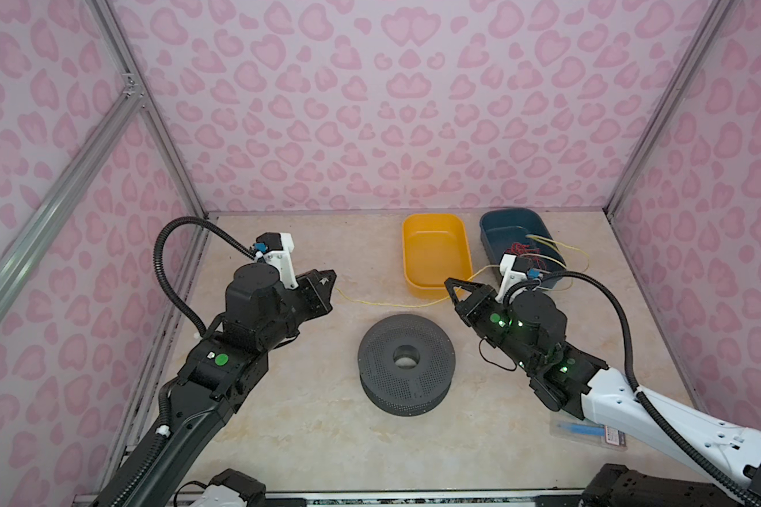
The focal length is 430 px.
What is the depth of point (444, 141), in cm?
109.1
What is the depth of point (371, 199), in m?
1.230
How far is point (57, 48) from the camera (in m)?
0.744
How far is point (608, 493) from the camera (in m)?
0.639
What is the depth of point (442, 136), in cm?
108.3
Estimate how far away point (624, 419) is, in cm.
52.7
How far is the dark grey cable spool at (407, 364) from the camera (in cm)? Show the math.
Actual span ~ 20.9 cm
Endpoints: (407, 313), (407, 416)
Span in the image = 416 - 313 = 103 px
Depth = focal length * actual span / span in the image = 430 * 20.9 / 103 = 87.3 cm
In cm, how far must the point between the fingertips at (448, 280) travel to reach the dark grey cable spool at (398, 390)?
24.3
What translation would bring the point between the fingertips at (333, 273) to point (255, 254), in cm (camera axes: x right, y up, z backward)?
-9.6, 3.4, 12.1
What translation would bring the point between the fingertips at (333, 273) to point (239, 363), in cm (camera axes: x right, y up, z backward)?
-8.4, -9.4, 22.5
